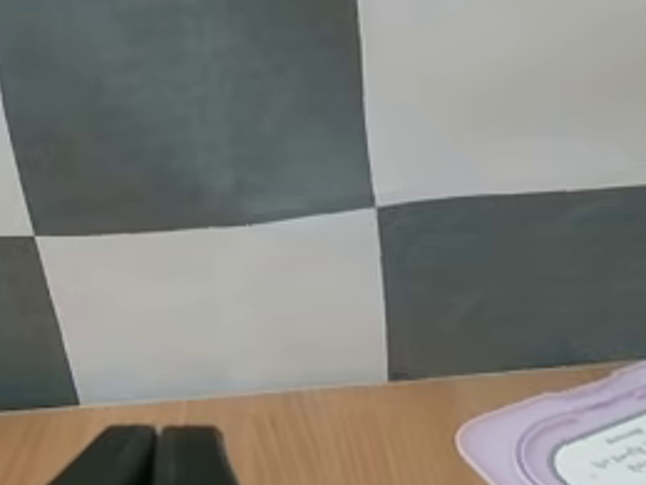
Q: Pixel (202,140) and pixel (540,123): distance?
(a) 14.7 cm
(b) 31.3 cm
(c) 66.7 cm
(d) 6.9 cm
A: a
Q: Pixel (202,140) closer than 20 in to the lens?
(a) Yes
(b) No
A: a
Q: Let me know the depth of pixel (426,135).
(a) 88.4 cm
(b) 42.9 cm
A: b
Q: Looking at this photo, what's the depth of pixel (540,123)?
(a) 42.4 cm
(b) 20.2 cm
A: a
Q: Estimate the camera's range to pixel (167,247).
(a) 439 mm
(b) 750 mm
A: a
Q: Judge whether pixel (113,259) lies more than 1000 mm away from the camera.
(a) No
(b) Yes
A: a
